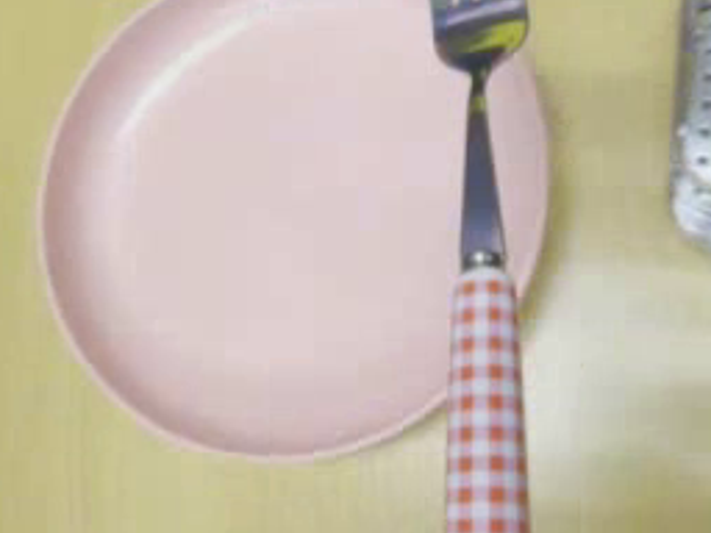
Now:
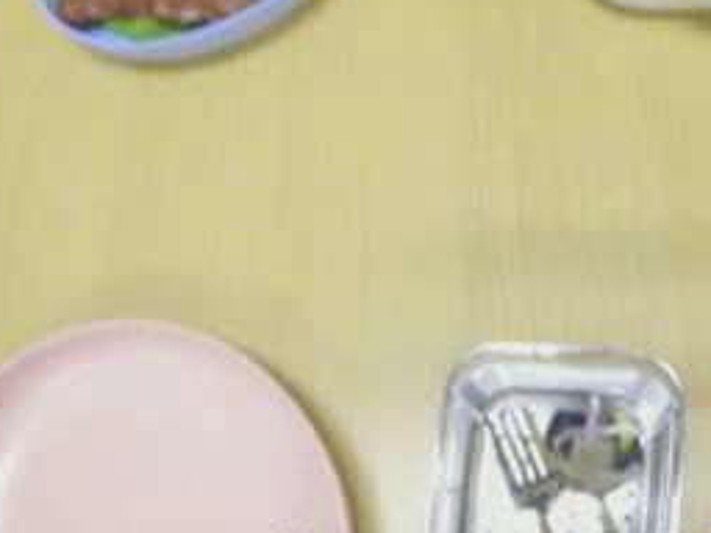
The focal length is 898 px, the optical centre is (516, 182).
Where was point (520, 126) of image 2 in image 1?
out of view
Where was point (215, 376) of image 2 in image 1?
out of view
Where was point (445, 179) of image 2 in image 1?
out of view
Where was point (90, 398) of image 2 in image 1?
[239, 33]
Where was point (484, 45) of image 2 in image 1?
out of view
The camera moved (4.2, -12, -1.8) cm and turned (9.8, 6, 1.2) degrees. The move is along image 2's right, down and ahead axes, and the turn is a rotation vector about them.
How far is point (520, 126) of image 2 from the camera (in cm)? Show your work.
Match in image 1: out of view, so can't triangulate
Depth ≈ 42.4 cm
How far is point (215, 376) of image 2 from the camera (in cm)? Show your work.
Match in image 1: out of view, so can't triangulate
Depth ≈ 36.2 cm
